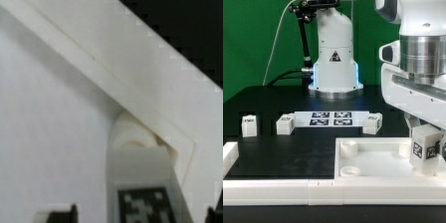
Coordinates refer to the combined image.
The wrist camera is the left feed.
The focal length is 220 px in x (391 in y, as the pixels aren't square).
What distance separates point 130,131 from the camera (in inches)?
4.84

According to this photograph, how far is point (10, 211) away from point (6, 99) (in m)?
0.046

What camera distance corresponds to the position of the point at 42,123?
0.497ft

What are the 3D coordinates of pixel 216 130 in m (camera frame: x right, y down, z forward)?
(0.056, 0.006, 0.115)

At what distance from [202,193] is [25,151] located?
0.115m

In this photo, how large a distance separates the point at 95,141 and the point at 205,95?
0.072 m

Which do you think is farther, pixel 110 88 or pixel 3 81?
pixel 3 81

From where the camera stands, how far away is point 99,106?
146mm

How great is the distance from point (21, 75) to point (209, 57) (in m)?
0.121

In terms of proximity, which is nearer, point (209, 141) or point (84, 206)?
point (209, 141)

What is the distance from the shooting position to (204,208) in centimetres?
12.1

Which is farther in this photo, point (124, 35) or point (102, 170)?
point (102, 170)

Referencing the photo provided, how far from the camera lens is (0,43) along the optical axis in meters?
0.146

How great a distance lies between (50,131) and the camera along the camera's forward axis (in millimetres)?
152

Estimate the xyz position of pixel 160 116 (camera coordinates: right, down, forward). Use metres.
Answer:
(0.027, 0.001, 0.117)

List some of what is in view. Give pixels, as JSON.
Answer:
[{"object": "leg", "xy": [145, 206]}]

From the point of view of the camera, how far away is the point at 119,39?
0.370 ft

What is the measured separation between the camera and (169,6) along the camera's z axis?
5.30 inches
